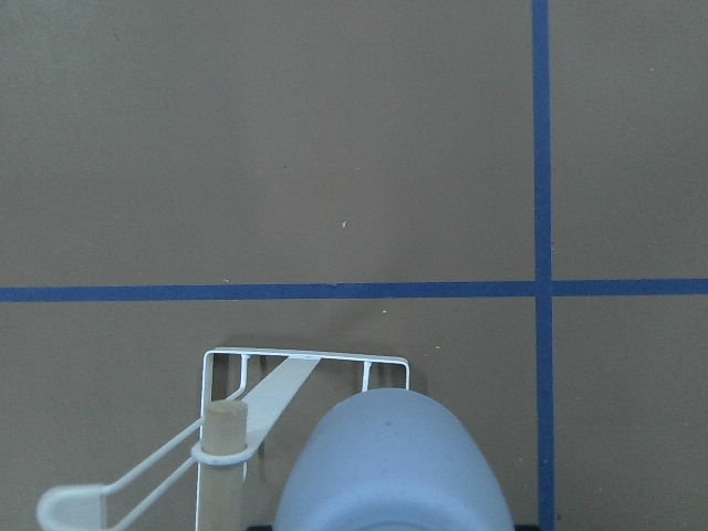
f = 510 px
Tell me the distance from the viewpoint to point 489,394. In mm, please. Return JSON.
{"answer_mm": 327}

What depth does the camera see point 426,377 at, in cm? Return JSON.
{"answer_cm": 33.0}

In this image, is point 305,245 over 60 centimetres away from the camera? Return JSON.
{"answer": false}

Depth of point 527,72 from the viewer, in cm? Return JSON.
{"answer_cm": 32.2}

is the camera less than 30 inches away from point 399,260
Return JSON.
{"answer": true}

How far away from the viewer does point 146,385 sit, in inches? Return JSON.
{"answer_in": 13.7}

